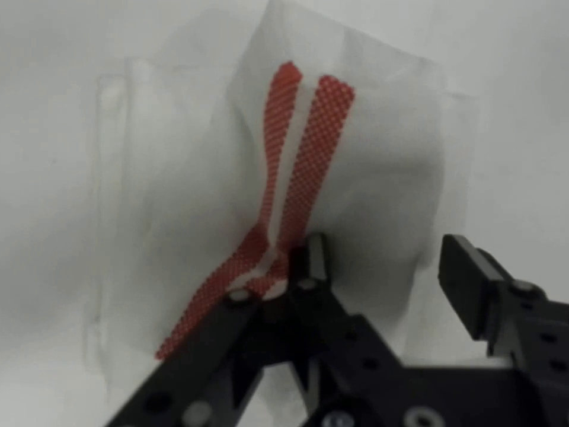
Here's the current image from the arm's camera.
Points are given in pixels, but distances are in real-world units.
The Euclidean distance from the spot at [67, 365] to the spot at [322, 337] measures 6.8 in.
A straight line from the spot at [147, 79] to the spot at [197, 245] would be 2.9 in long.
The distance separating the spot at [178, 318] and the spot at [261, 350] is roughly 3.4 in.
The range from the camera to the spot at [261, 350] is 4.6 in.
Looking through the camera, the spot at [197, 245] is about 7.5 in away.
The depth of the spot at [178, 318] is 7.6 in.
